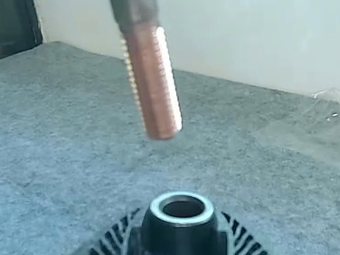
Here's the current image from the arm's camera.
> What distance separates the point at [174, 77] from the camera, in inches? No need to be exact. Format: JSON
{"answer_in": 23}
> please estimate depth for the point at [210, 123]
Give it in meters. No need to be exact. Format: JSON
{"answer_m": 0.45}
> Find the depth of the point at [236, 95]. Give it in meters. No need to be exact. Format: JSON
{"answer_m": 0.51}
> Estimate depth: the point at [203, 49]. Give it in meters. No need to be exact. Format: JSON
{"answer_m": 0.57}
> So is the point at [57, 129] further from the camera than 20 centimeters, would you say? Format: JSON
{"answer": true}
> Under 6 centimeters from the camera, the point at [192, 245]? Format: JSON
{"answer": false}
